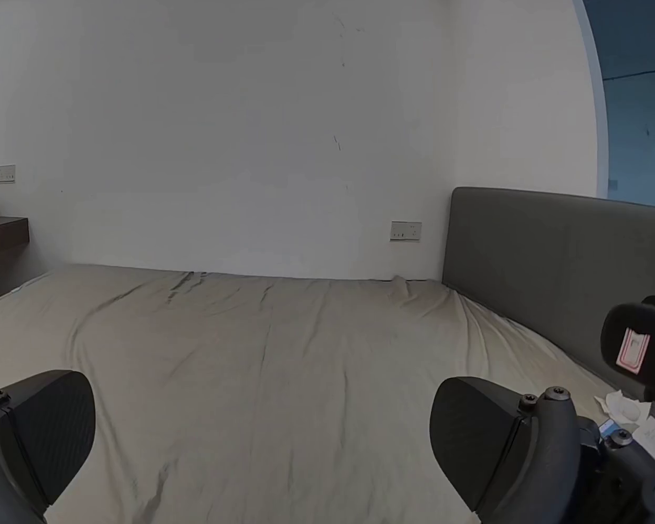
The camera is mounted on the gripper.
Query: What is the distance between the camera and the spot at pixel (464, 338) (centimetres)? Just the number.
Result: 94.7
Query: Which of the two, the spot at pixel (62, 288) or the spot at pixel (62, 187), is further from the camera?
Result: spot at pixel (62, 187)
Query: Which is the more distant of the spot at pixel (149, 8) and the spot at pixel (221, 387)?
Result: spot at pixel (149, 8)
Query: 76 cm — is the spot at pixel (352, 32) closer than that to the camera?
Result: Nope
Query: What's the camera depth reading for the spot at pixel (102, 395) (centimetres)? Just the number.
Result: 47.0
